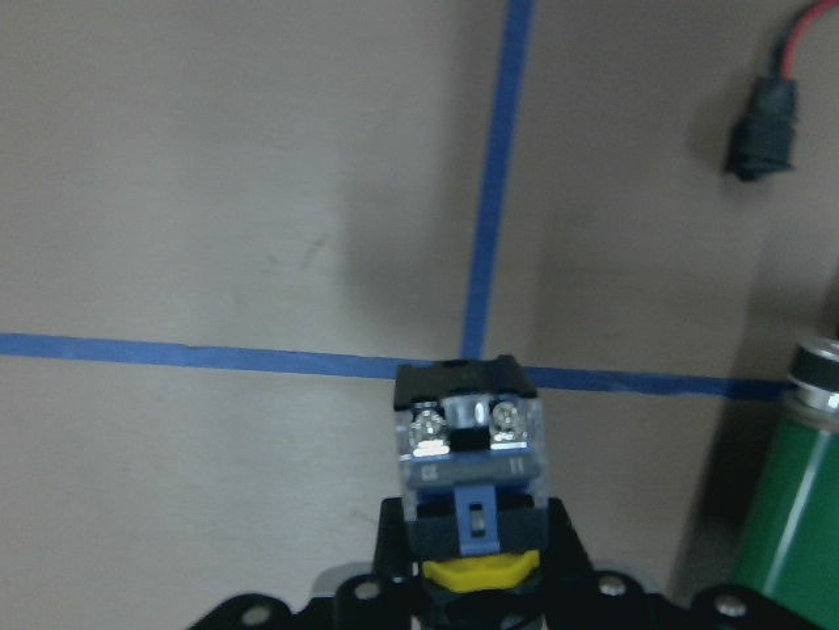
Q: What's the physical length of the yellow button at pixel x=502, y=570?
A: 0.023 m
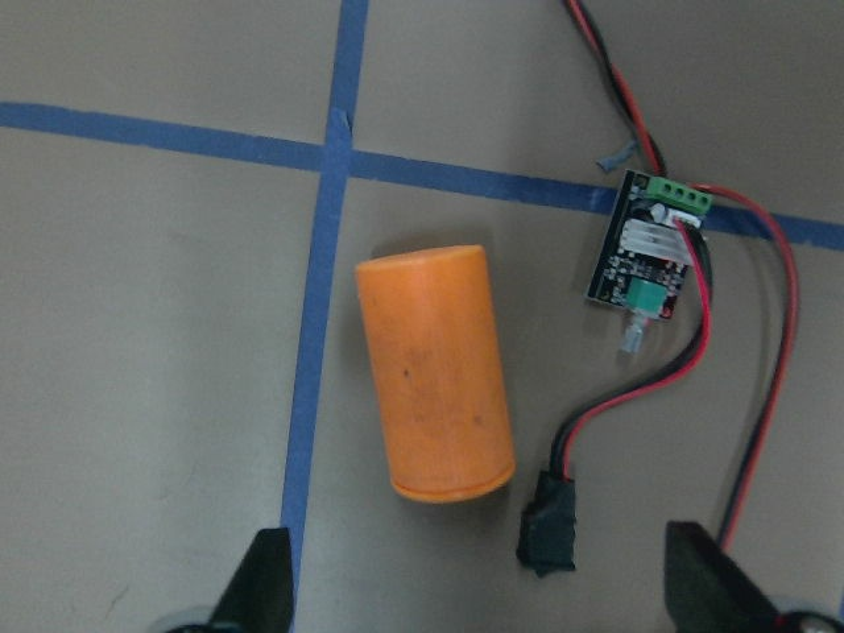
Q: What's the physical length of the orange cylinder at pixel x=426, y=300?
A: 0.084 m
